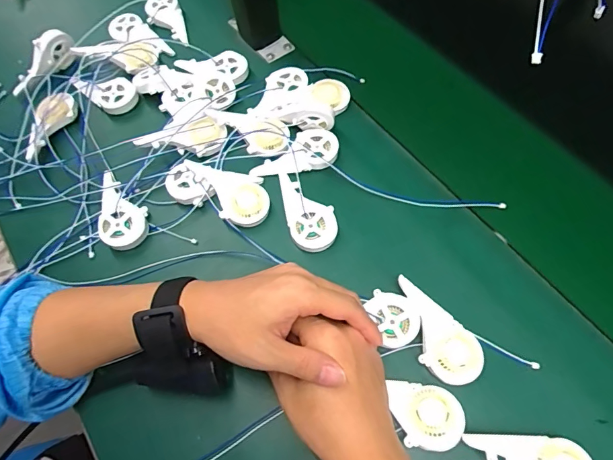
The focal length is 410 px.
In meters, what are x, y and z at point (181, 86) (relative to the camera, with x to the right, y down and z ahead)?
(-0.144, -0.166, 0.468)

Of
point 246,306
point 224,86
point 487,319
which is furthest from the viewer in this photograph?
point 224,86

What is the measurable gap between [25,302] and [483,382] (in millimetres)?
362

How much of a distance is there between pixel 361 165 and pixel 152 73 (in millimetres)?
266

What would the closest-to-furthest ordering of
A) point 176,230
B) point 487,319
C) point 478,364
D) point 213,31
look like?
point 478,364, point 487,319, point 176,230, point 213,31

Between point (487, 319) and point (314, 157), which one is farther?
point (314, 157)

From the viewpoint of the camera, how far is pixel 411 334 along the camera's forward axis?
332 mm

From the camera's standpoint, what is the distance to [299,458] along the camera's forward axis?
1.022 ft

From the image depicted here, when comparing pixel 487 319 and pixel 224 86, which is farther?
pixel 224 86

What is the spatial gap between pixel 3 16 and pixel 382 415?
2.330ft

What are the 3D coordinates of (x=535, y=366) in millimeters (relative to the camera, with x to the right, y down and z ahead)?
(185, 111, 328)

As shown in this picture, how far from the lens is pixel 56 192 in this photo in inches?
16.99

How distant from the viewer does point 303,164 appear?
0.42 m

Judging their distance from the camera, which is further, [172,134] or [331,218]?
[172,134]

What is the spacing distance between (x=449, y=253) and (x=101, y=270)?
33.2 centimetres

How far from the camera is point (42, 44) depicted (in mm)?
481

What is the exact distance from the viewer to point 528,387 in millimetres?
321

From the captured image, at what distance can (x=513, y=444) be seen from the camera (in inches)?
11.48

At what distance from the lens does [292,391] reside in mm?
280

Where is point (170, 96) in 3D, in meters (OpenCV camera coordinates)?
(-0.156, -0.153, 0.466)

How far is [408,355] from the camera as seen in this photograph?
33.8cm

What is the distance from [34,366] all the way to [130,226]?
0.477ft

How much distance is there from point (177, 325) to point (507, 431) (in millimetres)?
253
